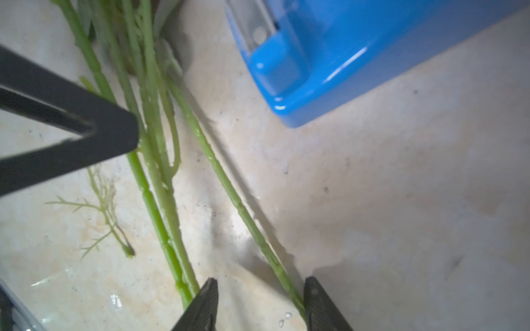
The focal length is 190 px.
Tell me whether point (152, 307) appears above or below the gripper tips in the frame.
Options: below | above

below

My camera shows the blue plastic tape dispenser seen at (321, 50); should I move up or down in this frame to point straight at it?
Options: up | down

up

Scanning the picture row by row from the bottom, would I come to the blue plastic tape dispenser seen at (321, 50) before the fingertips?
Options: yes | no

no

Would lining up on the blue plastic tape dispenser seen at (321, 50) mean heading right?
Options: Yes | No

Yes

